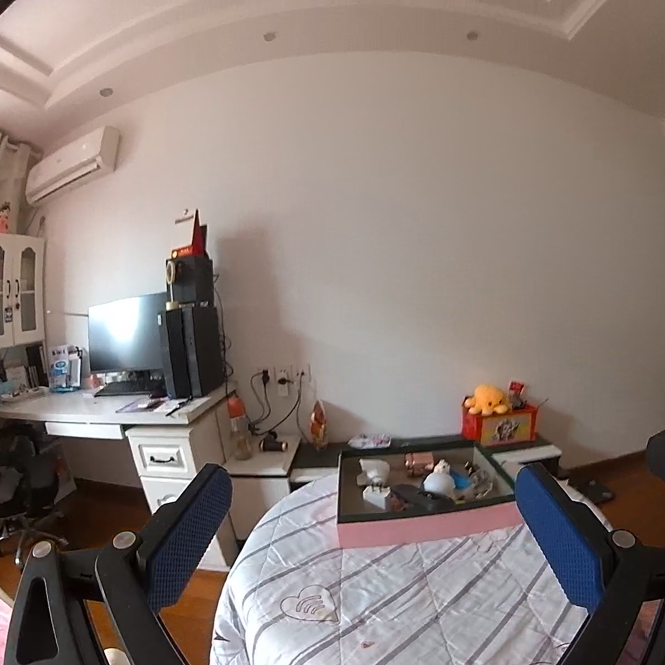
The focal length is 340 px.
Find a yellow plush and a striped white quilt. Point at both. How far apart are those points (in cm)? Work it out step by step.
Yellow plush: at (488, 400), depth ≈ 145.6 cm
Striped white quilt: at (439, 632), depth ≈ 27.6 cm
Difference across the image ≈ 46.8 cm
Depth difference = 145.6 - 27.6 = 118.0 cm
Distance = √(difference across the image² + depth difference²) = √(46.8² + 118.0²) = 126.9 cm
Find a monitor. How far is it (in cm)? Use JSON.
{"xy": [123, 328], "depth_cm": 135.0}
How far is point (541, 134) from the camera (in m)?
1.458
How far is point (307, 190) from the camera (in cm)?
146.5
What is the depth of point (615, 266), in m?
1.595
